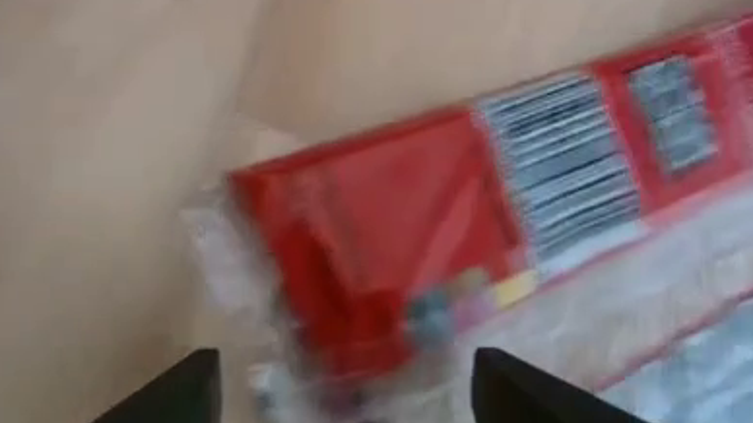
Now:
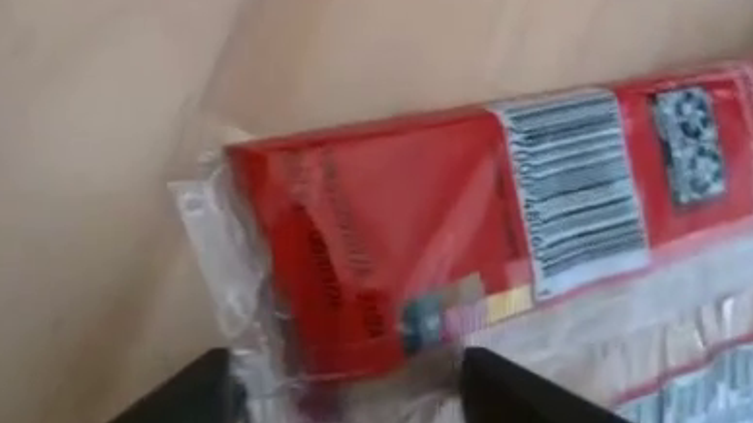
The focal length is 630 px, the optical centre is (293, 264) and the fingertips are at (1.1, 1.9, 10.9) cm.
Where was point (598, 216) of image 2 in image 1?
[590, 194]
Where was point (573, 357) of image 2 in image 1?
[585, 332]
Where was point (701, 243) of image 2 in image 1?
[698, 205]
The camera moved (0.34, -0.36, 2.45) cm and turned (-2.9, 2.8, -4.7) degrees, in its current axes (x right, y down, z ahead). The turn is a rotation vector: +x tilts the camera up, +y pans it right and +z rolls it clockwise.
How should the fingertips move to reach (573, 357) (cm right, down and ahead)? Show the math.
Match in image 1: (585, 332)
Lens distortion: small
Without the rotation = (585, 332) rotated by (2.9, -2.8, 4.7) degrees = (542, 321)
Shift in y = 321 - 357 = -36 px
Pixels from centre = 321 - 264 = 57 px
Depth = (focal length * move down - pixels from centre * move ahead) / shift = (630 * (-0.36) - 57 * 2.45) / (-36) = (-226.8 - 139.65) / (-36) = -366.45 / (-36) = 10.2 cm
Right of the camera = (x - centre x) * depth / focal length = (573 - 293) * 10.2 / 630 = 4.5 cm
Down from the camera = (y - centre y) * depth / focal length = (357 - 264) * 10.2 / 630 = 1.5 cm
From the fingertips = (right, down, depth) - fingertips = (4.5, 1.5, 10.2) - (1.1, 1.9, 10.9) = (3.4, -0.4, -0.7) cm
Between the fingers? maybe
